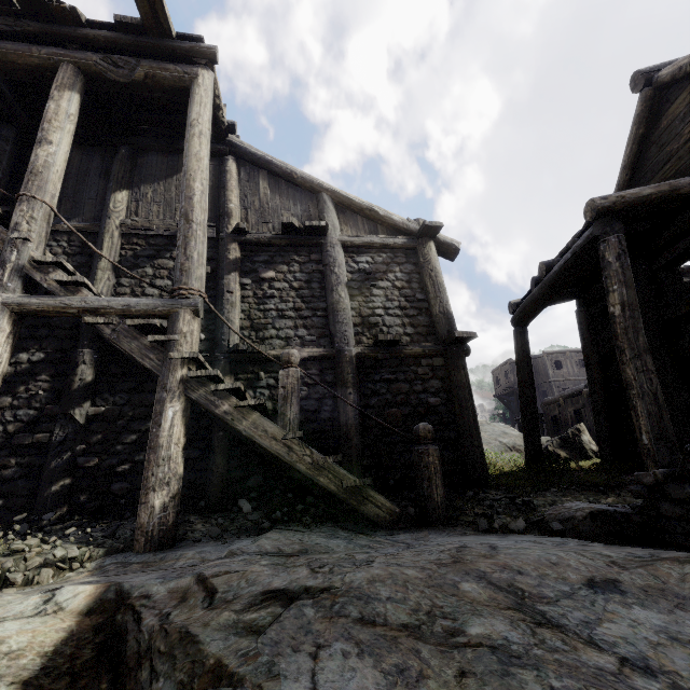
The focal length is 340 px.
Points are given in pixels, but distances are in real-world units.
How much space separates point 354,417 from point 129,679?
4734 mm

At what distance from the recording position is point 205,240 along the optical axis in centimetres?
550

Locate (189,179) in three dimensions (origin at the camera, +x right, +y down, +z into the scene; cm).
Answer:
(-258, -274, 571)

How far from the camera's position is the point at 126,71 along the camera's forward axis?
645 centimetres

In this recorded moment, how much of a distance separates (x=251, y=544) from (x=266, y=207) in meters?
7.33

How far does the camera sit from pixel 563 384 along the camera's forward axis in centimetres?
3241

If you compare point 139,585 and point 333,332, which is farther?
point 333,332

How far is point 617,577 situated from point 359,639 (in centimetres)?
177

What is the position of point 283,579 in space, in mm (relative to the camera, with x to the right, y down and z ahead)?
(-487, 1843, 2711)

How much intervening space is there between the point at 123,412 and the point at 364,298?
17.5ft

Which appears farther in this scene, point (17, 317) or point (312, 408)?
point (312, 408)

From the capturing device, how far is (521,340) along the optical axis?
10.4 meters

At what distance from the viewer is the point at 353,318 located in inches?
303

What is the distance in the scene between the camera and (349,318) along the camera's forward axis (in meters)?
7.57

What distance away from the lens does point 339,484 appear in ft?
14.3

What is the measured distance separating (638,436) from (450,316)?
12.8 ft

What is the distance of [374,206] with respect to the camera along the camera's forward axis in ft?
28.9

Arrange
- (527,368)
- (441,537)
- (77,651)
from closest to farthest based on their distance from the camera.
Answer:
(77,651) → (441,537) → (527,368)

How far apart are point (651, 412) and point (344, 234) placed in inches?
268

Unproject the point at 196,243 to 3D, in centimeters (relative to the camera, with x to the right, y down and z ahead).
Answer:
(-228, -157, 532)

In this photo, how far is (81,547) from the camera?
3.59 meters

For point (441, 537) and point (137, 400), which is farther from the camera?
point (137, 400)

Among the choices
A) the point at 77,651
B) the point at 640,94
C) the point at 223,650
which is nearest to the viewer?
the point at 223,650
